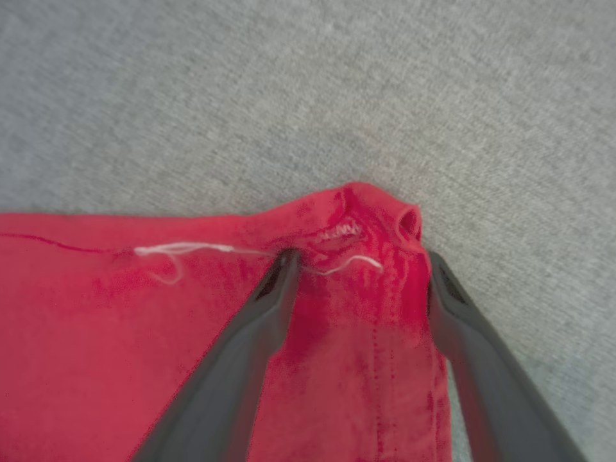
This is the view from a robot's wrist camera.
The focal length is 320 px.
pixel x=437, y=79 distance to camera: 8 centimetres.
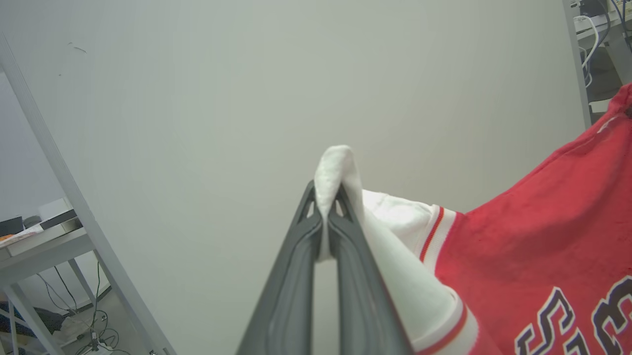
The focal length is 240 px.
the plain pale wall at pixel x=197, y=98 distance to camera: 43 centimetres.
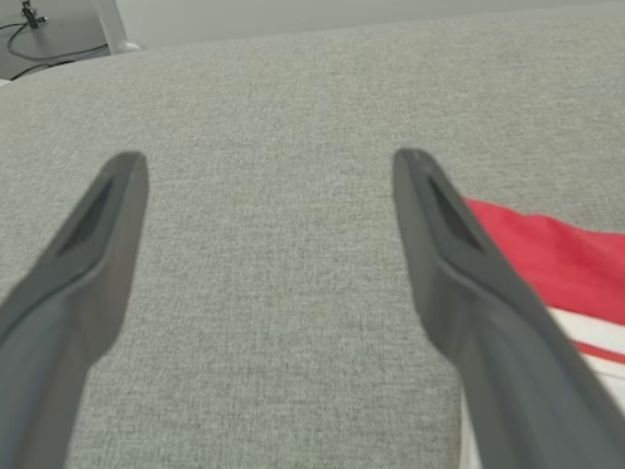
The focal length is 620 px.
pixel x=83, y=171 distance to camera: 32 centimetres.
